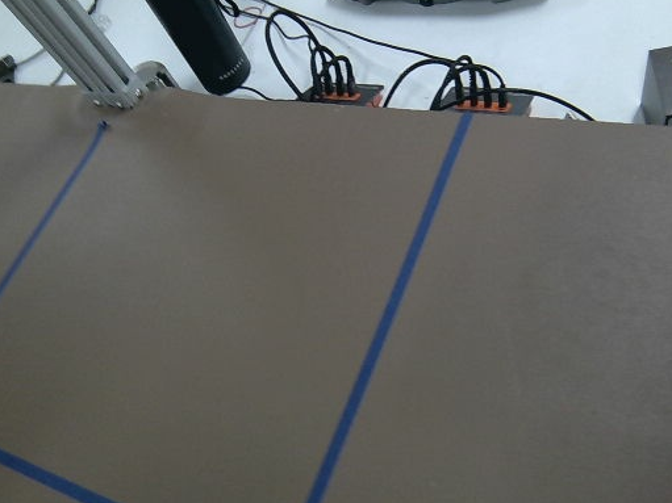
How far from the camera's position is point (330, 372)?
0.447 meters

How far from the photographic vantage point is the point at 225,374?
47.9 centimetres

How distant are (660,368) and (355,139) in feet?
1.037

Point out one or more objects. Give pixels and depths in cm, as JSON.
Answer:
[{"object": "black bottle", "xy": [190, 20], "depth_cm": 68.0}]

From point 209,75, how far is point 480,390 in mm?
519

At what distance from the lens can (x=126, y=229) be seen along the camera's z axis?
0.614m

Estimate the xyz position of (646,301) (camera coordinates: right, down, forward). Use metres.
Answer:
(0.206, 0.033, 0.397)

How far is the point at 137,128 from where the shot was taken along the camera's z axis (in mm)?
676

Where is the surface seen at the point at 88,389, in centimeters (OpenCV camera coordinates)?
(-21.1, 11.8, 51.9)

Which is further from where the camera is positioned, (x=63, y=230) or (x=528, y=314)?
(x=63, y=230)

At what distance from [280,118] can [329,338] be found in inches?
9.76

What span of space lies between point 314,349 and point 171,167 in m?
0.283

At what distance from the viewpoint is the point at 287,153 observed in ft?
1.910

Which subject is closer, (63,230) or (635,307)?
(635,307)

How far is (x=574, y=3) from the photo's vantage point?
66.4cm

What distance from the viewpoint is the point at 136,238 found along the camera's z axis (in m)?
0.601

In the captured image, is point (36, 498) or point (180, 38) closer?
point (36, 498)

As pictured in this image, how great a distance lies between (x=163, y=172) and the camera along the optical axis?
0.636 meters
